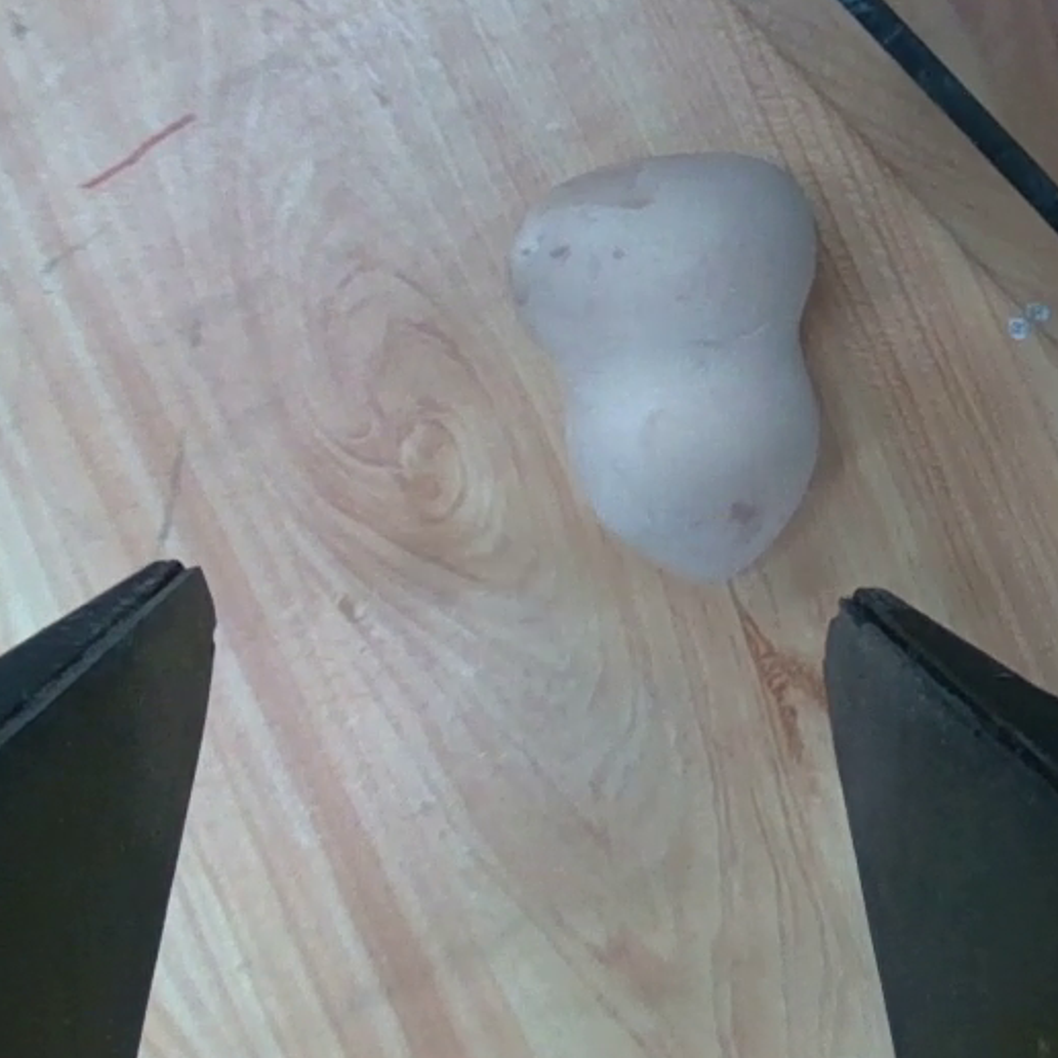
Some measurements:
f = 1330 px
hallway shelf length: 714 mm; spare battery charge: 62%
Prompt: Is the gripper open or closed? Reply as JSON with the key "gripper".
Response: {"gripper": "open"}

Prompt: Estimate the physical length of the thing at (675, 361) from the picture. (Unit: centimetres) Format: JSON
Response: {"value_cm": 5.6}

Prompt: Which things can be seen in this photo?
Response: A pale, smooth, peanut-shaped object, two dark gripper fingers, a thin red mark, a dark strip and a couple of tiny shiny bits are in view on a wood-grain surface.

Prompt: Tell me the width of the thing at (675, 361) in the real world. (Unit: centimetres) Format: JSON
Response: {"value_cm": 3.4}

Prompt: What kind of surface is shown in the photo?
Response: A light wood-grain surface

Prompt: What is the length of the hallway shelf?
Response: 714 mm

